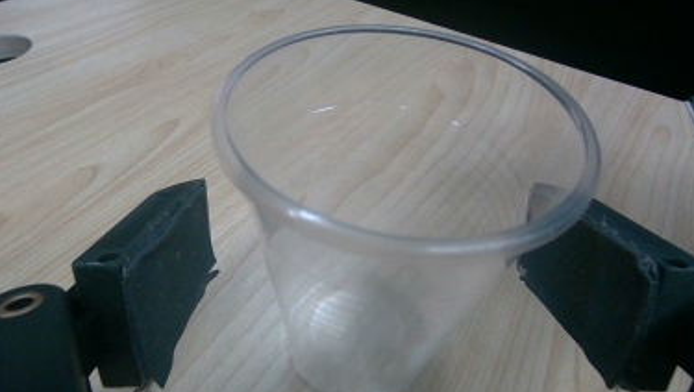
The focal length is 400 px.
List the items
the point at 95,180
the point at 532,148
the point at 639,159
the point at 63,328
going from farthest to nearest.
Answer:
the point at 639,159 → the point at 95,180 → the point at 532,148 → the point at 63,328

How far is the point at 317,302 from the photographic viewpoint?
0.252 ft

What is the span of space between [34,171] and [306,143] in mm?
160

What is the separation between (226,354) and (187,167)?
0.100 metres

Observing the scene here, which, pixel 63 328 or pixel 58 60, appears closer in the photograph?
pixel 63 328

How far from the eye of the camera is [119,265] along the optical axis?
2.42 inches

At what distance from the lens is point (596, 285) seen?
0.254ft

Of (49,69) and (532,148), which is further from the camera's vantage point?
(49,69)

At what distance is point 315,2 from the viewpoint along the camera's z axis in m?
0.359

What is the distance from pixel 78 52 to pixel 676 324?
1.113 feet

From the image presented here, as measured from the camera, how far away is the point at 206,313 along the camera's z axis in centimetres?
14.3

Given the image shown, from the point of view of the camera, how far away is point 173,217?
3.08 inches

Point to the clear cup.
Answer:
[400, 220]

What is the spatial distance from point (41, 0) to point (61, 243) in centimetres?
29.1

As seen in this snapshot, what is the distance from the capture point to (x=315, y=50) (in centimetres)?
9.5

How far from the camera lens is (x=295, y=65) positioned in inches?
3.65

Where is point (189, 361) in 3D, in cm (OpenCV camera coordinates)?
(-5.2, 5.5, 13.1)

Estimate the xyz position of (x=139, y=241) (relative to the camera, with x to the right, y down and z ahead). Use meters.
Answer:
(-0.036, 0.008, 0.068)
